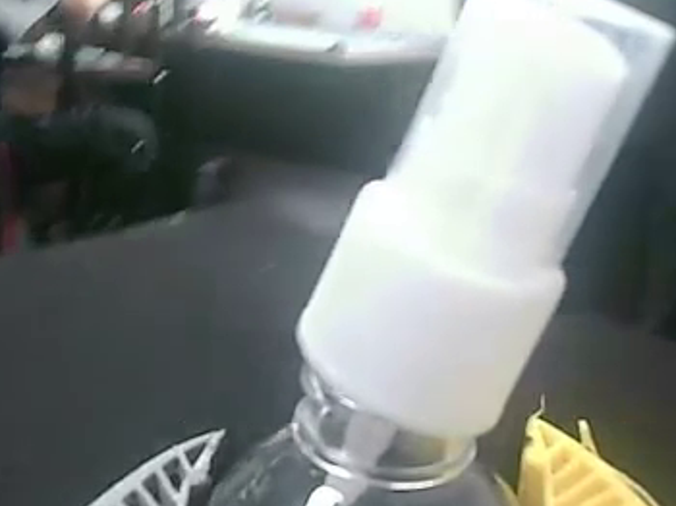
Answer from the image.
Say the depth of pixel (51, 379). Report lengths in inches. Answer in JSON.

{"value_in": 13.8}

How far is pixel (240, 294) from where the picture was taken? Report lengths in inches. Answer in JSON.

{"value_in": 17.9}

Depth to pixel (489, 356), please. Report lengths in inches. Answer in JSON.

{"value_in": 3.7}

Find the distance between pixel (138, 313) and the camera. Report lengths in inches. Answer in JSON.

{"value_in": 16.5}

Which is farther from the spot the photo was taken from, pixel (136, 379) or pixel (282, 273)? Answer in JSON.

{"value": "pixel (282, 273)"}

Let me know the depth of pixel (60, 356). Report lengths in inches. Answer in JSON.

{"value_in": 14.6}

